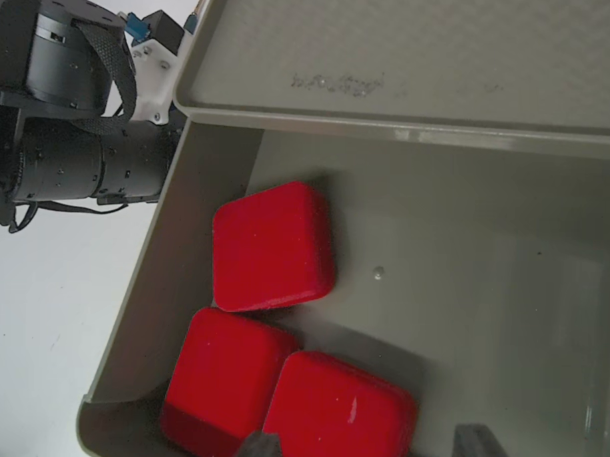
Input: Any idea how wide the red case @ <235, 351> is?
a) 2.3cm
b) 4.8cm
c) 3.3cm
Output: b
